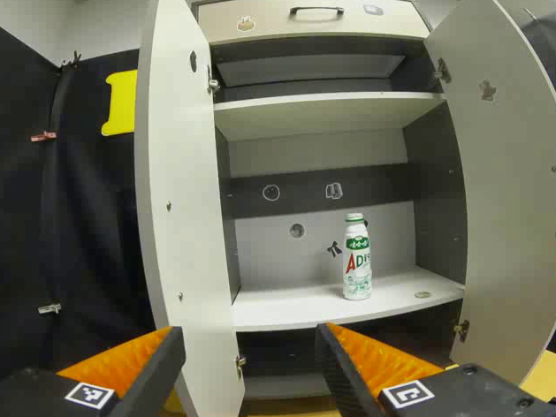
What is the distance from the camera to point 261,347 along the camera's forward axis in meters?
0.71

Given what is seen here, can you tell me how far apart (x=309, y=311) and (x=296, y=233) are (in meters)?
0.28

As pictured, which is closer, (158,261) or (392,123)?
(158,261)

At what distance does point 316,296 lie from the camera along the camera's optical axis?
2.135 feet

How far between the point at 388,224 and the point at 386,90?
1.521 feet

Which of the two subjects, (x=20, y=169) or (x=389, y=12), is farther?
(x=20, y=169)

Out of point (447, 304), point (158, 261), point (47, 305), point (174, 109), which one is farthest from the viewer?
point (47, 305)

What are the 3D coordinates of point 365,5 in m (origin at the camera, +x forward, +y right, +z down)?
(0.493, 0.232, -0.551)

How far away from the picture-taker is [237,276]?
715 millimetres

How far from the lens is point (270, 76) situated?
0.70 metres

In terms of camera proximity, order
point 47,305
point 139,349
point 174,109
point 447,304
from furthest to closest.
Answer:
point 47,305 > point 447,304 > point 174,109 > point 139,349

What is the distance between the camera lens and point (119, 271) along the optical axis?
3.023ft

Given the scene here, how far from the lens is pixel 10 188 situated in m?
0.60

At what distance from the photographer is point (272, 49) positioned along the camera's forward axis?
1.802 ft

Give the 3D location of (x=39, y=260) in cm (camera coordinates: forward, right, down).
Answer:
(70.6, -81.7, 22.1)

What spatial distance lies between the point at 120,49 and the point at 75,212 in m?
0.82

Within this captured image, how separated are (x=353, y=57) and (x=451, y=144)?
345 mm

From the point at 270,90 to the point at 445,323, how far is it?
0.87 meters

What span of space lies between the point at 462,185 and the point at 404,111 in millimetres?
241

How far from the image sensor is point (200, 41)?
1.338 feet

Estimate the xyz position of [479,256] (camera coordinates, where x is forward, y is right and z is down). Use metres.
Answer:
(0.461, 0.413, 0.115)

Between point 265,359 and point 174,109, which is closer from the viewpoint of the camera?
point 174,109

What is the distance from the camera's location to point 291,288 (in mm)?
729
